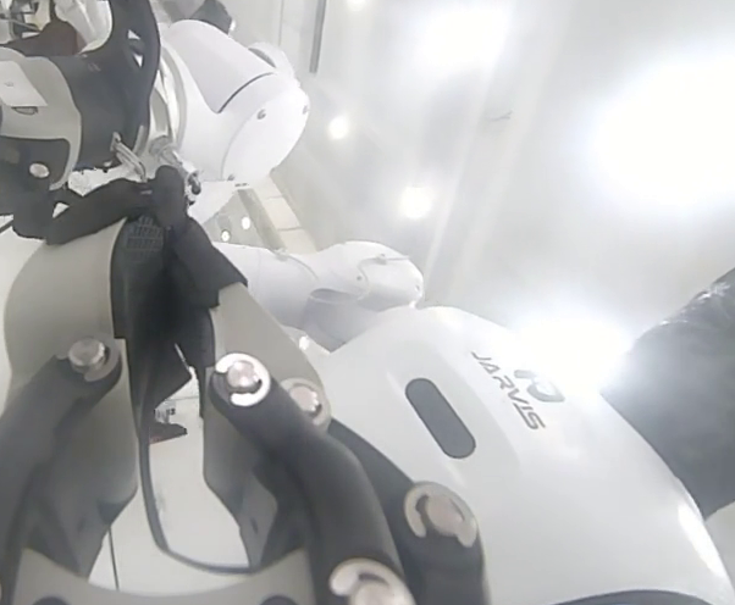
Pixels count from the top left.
[request] Now find how far the point at (x=652, y=9) is from the point at (x=514, y=561). Report lengths in meters. Round it. Leave out the unit.
[reply] 4.2
[request] whats closer to the camera the point at (x=514, y=561) or the point at (x=644, y=62)
[reply] point at (x=514, y=561)
[request] distance camera the point at (x=652, y=9)
Report lengths in meters. Round it. Leave out the unit.
[reply] 3.8
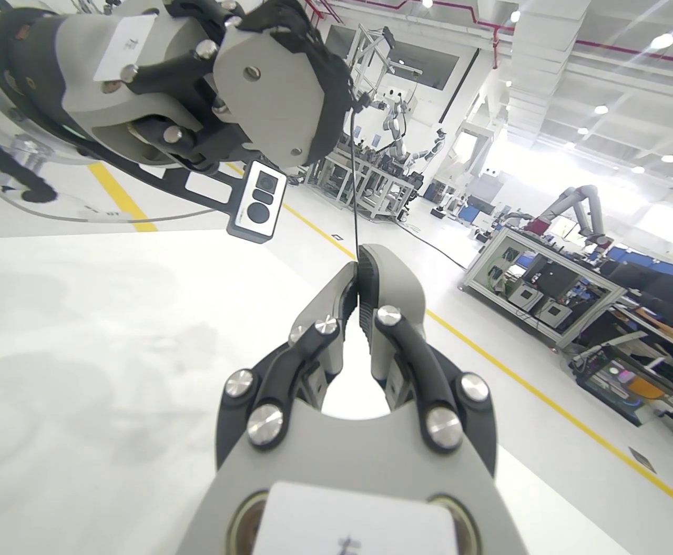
[request] Now find how far the point at (x=526, y=290) is from the point at (x=625, y=216). Report lengths in meters. Round it. Leave out the unit.
[reply] 3.6
[request] whats closer to the camera the point at (x=439, y=206) or the point at (x=594, y=449)
[reply] point at (x=594, y=449)
[request] distance camera the point at (x=270, y=182)
Report lengths in meters. Round it. Leave out the unit.
[reply] 0.2
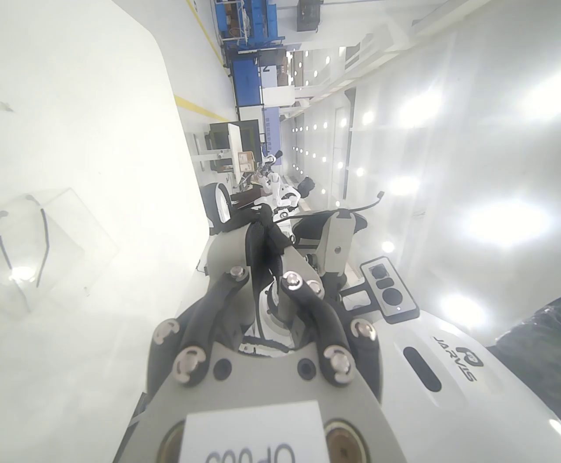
[request] Now find how far the point at (x=376, y=235) is from the point at (x=73, y=364). Report lengths in meters. Round it. Leave out the unit.
[reply] 5.5
[request] whats closer to the camera the point at (x=459, y=88) or the point at (x=160, y=399)
[reply] point at (x=160, y=399)
[request] distance camera the point at (x=376, y=235)
Report lengths in meters. Round it. Leave out the unit.
[reply] 4.9
